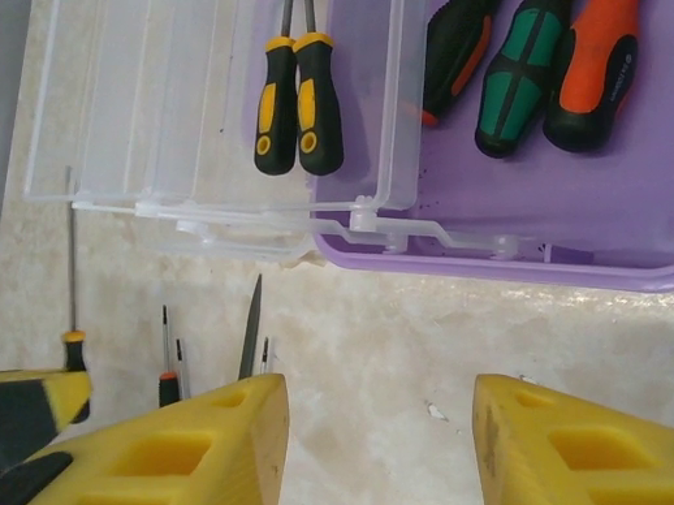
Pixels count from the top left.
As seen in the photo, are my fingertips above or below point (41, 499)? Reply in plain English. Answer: In the photo, the fingertips are above point (41, 499).
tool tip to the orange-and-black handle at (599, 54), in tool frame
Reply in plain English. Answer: Should be 0.086 metres to the right, 0.040 metres up and 0.134 metres forward.
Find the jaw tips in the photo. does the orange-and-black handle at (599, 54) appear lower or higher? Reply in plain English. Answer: The orange-and-black handle at (599, 54) is higher in the photo.
